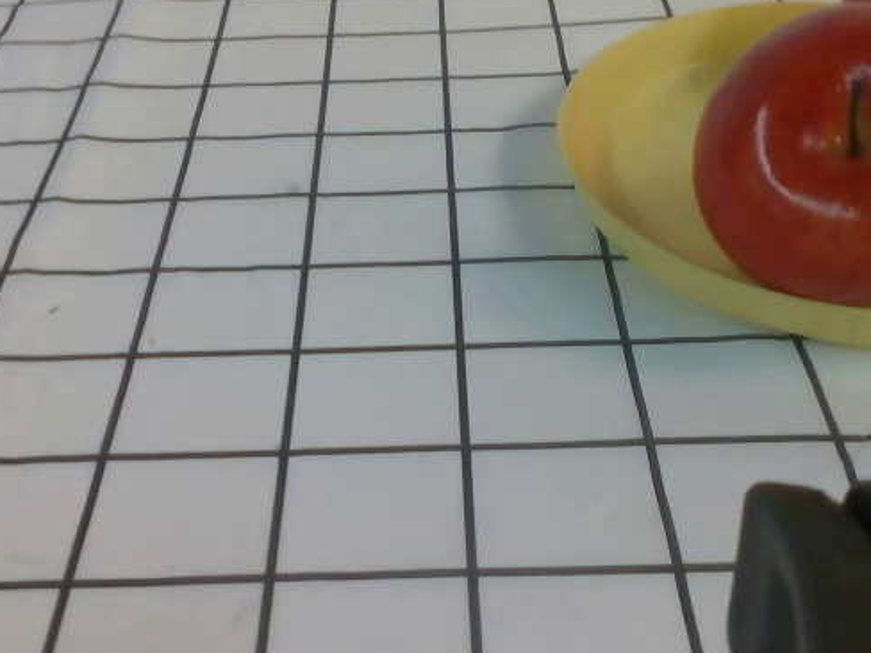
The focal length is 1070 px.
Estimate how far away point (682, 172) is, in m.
0.363
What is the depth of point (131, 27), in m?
0.463
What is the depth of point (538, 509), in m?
0.262
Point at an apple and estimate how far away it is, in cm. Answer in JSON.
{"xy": [843, 132], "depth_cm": 26.6}
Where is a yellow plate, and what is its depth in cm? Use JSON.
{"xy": [634, 106], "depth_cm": 39.3}
